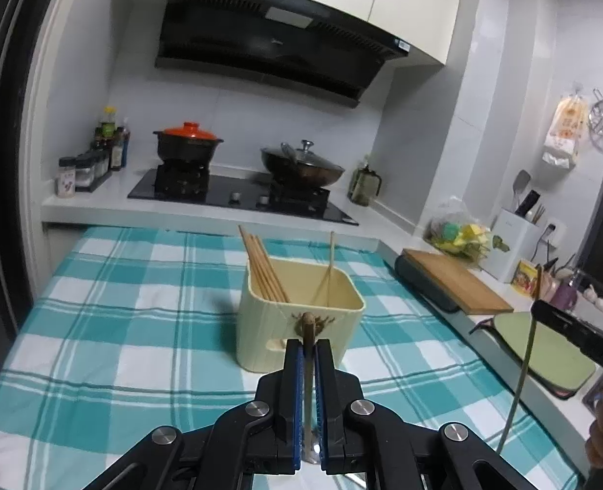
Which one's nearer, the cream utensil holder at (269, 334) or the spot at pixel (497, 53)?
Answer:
cream utensil holder at (269, 334)
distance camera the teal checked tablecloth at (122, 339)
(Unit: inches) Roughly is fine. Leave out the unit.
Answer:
15
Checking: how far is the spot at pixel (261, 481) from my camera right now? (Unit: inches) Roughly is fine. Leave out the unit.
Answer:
10
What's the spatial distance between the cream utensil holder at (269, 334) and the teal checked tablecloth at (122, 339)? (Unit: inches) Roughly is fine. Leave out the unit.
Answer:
9
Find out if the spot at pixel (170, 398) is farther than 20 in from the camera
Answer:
no
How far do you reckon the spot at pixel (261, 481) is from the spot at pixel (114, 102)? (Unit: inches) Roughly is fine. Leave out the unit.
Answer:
53
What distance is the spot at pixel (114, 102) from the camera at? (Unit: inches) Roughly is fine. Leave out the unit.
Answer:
39
